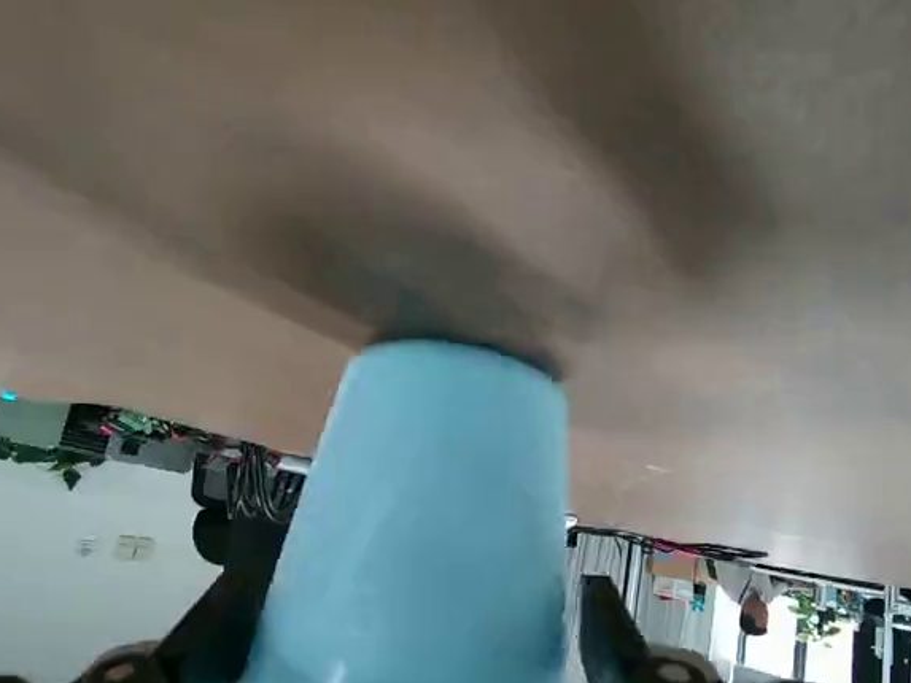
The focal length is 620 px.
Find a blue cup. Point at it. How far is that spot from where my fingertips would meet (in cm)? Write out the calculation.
Where the fingertips would meet: at (420, 590), depth ≈ 15.6 cm
Blue cup: at (409, 642), depth ≈ 10.6 cm
Ahead = object depth - fingertip depth = 10.6 - 15.6 = -5.0 cm
Right of the fingertips ≈ 0.1 cm
Down from the fingertips ≈ -0.7 cm
Distance = √(ahead² + right² + down²) = √((-5.0)² + 0.1² + (-0.7)²) = 5.0 cm
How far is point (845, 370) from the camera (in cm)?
10.4
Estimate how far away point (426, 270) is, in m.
0.100
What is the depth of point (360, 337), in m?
0.150
